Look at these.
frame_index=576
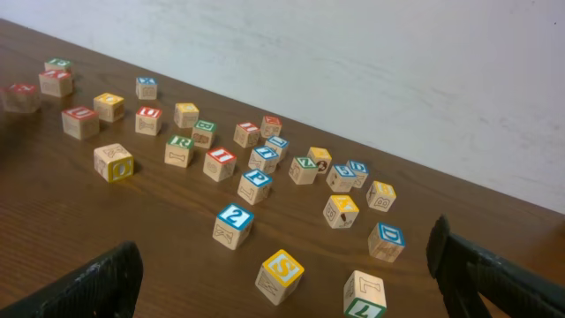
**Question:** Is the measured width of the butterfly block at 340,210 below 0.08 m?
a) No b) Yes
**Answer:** b

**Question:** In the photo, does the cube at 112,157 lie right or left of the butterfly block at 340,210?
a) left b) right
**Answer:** a

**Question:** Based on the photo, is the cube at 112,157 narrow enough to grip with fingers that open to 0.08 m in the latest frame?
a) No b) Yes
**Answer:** b

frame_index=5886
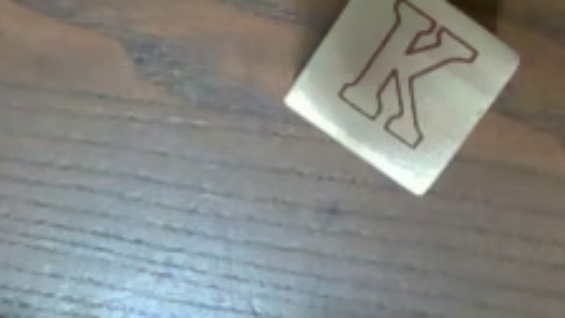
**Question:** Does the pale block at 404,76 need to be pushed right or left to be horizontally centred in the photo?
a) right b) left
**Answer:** b

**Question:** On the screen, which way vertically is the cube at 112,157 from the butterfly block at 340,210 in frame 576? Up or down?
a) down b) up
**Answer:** b

